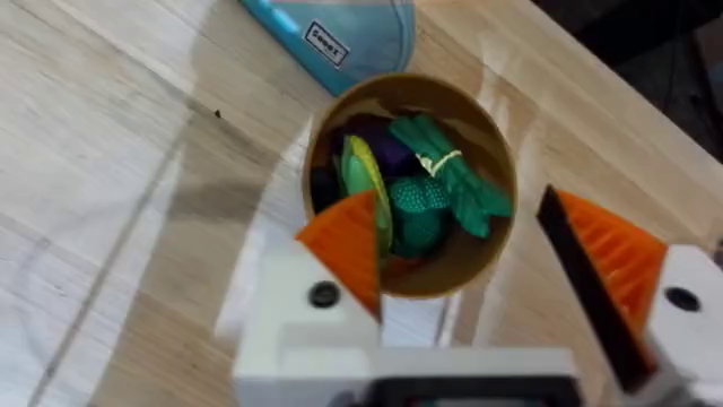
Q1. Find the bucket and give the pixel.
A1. (459, 258)

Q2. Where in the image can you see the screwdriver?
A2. No screwdriver in this image.

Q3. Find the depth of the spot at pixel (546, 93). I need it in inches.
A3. About 15.0 inches.

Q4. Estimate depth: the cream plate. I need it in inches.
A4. Can't see any cream plate.

